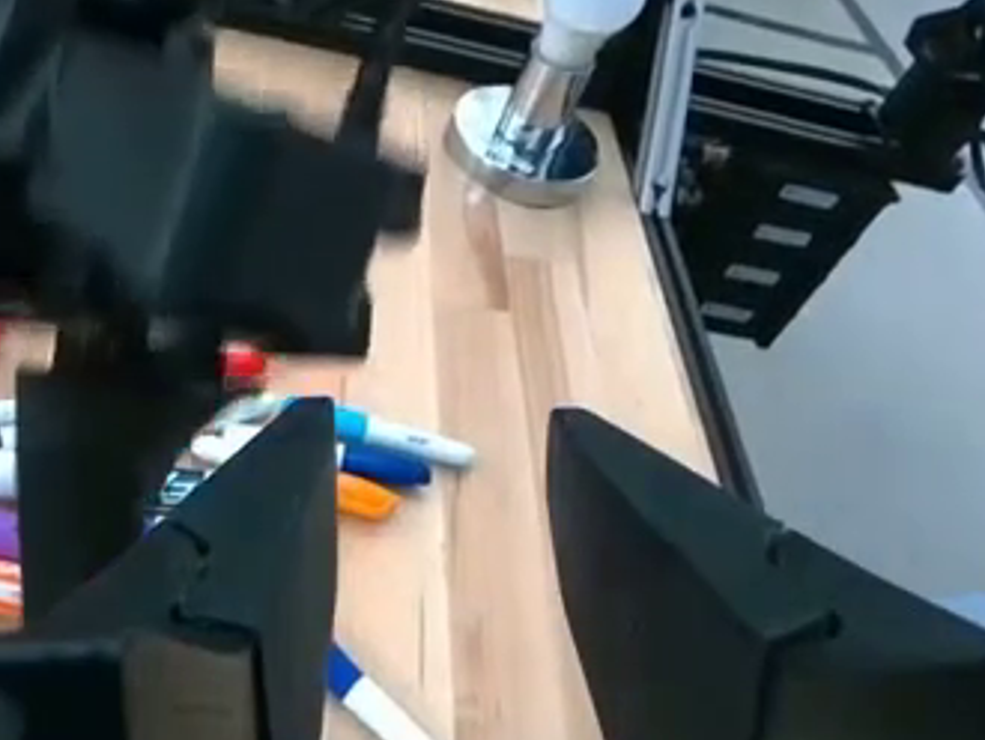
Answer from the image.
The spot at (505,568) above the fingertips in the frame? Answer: No.
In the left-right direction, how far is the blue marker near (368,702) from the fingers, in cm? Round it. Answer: Left by 1 cm.
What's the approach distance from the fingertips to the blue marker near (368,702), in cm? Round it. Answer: 17 cm.
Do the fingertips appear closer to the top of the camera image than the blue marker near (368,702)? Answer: Yes.
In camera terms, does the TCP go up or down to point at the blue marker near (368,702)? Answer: Down.
